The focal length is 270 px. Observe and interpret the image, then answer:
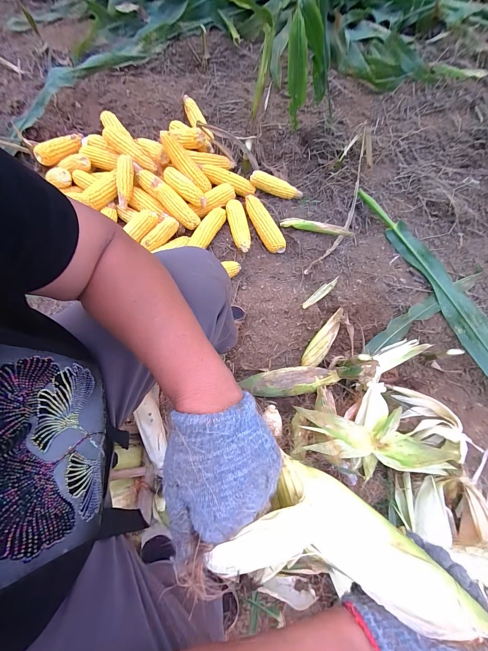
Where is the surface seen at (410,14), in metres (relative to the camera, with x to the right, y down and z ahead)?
(0.734, -1.373, 1.184)

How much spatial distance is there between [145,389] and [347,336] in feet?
1.874

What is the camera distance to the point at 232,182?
0.878 metres

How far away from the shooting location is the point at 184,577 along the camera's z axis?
198 millimetres

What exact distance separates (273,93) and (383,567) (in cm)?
140.4

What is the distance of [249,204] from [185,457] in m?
0.823

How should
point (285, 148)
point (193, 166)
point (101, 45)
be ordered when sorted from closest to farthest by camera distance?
point (193, 166), point (285, 148), point (101, 45)

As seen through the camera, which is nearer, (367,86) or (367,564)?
(367,564)

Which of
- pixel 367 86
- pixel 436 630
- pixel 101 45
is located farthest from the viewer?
pixel 101 45

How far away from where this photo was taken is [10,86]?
105.5 centimetres

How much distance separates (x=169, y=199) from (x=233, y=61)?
87.0 cm

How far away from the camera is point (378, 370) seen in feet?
2.380

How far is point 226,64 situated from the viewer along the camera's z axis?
1.182 meters

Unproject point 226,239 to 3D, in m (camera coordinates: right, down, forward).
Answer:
(-0.057, -0.273, 0.852)

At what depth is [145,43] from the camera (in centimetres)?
113.4

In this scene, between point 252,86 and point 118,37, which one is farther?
point 118,37

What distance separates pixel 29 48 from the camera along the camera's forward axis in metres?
1.109

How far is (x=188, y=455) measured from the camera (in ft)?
0.673

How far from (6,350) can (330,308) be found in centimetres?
73.0

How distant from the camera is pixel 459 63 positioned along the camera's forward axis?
113.5 cm

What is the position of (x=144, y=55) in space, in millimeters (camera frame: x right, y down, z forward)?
(-398, -1086, 1078)

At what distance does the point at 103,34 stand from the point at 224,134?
944mm

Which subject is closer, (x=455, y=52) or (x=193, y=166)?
(x=193, y=166)
